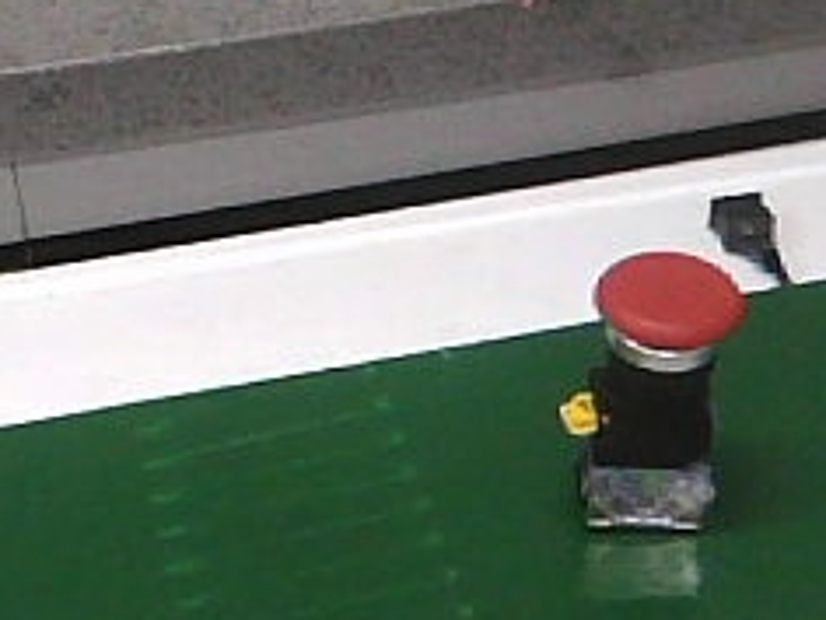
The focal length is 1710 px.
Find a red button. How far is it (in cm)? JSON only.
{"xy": [666, 299], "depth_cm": 45.9}
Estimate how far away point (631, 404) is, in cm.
46.6
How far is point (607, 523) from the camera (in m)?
0.488
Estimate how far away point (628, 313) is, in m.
0.457
